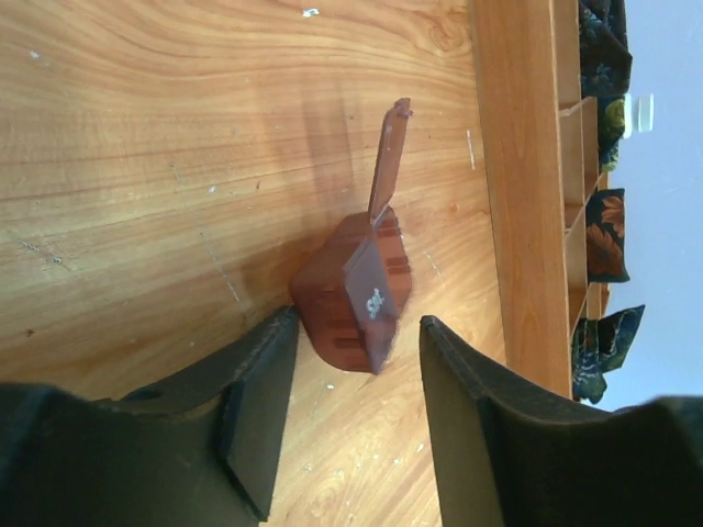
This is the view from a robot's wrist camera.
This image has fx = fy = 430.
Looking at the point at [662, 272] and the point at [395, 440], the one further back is the point at [662, 272].
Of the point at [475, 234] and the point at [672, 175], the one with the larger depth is the point at [672, 175].
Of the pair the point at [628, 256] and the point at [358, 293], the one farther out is the point at [628, 256].
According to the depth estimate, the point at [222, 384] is 8.2cm from the camera.
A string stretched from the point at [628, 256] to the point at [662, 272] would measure 5.1cm.
